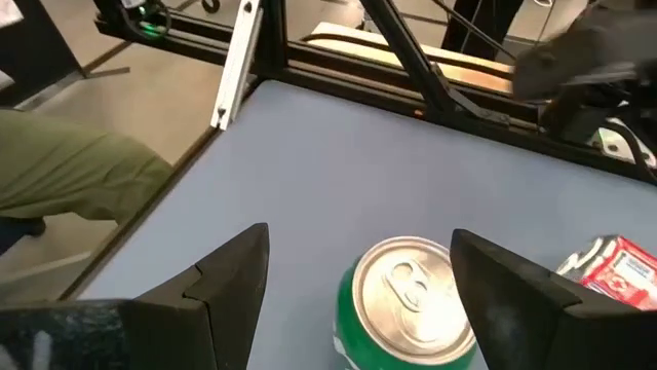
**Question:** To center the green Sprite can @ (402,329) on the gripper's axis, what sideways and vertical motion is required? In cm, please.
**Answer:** It's 1.8 cm right and 4.5 cm down in the gripper's frame.

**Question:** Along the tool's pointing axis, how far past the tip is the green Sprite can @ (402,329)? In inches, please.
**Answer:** Looks like 0.3 in.

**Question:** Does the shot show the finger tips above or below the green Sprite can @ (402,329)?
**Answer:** The finger tips appear above the green Sprite can @ (402,329) in the shot.

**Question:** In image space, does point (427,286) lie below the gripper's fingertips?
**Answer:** Yes.

